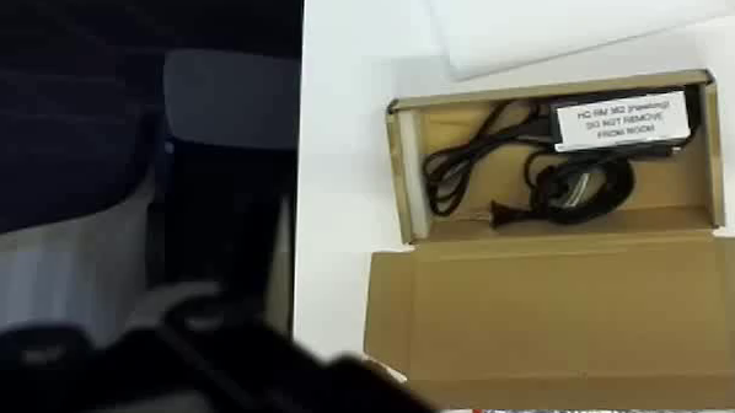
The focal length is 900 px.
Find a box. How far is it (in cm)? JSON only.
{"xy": [605, 312], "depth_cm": 67.9}
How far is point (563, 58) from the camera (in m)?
0.75
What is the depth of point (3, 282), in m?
0.92
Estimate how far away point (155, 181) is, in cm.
119.5
